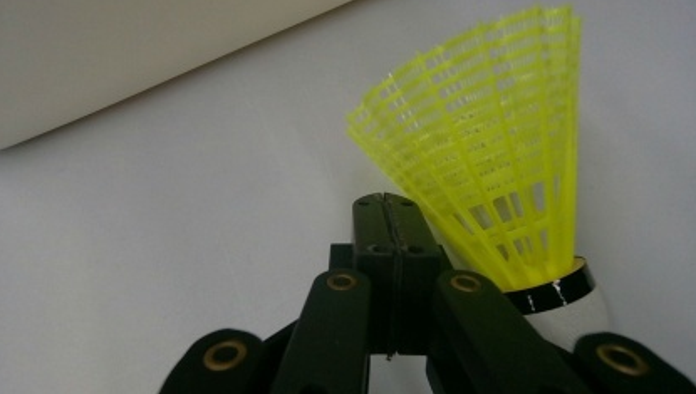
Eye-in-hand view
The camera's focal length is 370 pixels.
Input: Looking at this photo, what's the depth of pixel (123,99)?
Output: 15.9 cm
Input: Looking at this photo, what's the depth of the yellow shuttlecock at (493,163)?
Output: 9.2 cm
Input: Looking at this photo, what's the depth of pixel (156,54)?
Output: 13.4 cm
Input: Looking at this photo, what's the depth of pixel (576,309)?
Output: 8.1 cm
